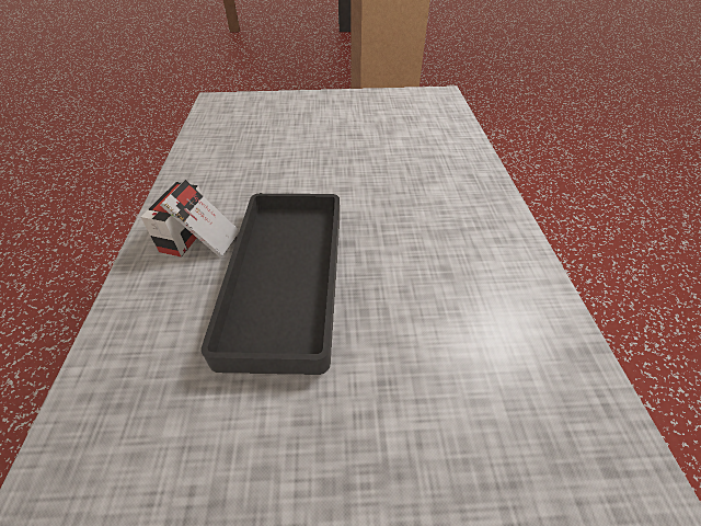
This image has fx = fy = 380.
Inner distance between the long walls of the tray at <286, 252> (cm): 10.8
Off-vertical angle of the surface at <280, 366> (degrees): 0
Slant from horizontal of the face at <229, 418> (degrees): 0
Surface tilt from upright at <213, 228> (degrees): 39
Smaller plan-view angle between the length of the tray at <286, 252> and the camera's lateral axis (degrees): 89
